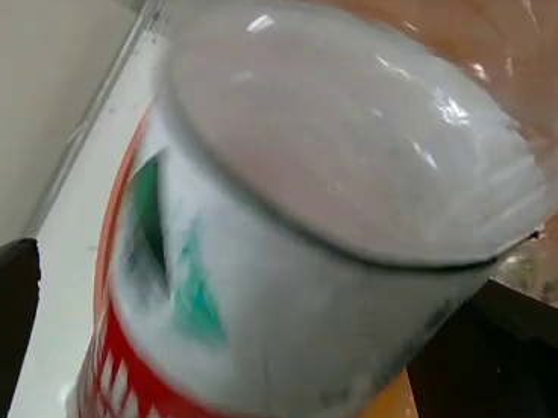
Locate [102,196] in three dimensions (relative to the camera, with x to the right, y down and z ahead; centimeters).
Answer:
(-20.8, -1.5, 69.2)

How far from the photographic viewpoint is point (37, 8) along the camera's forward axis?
68.8cm

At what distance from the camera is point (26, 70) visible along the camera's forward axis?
2.328ft

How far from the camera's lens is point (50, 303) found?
2.268 ft

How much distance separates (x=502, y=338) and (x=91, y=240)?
0.641m

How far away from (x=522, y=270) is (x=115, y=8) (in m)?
0.621

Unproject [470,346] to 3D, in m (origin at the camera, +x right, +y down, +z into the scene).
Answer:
(0.031, 0.022, 0.101)

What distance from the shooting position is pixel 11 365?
0.129m

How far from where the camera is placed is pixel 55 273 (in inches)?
27.71

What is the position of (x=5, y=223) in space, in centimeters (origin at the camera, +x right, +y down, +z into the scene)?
(-36.4, 2.0, 77.3)

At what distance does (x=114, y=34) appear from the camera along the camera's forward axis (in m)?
0.773

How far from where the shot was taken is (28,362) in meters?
0.687

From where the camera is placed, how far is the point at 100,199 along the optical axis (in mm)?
693

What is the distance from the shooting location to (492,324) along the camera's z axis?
9.3 centimetres

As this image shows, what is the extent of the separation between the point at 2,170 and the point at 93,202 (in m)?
0.145

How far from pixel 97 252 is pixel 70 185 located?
0.545 ft

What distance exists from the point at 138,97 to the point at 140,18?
13.6 centimetres
